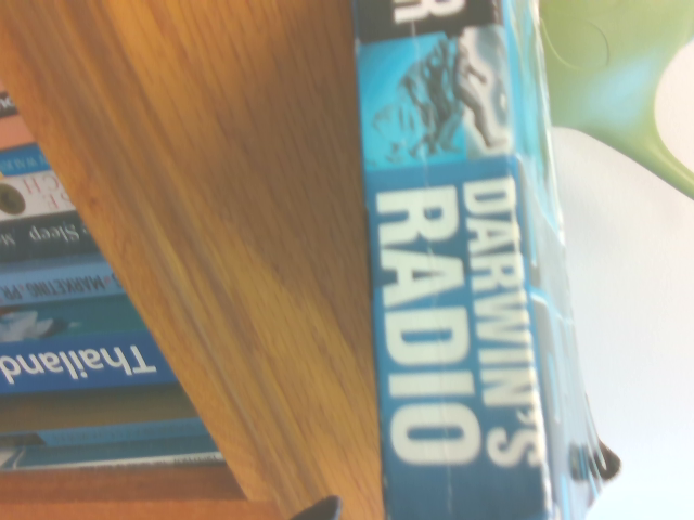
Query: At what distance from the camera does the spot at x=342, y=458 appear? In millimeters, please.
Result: Looks like 235 mm.
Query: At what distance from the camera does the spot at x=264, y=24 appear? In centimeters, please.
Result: 14.3 cm, roughly.
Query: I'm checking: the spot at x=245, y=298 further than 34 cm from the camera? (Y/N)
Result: N
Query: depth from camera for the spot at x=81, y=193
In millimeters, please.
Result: 197 mm, roughly.
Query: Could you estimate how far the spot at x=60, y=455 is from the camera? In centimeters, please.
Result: Approximately 34.4 cm.
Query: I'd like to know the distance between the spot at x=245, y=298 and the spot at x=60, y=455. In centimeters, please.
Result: About 21.0 cm, straight-line.
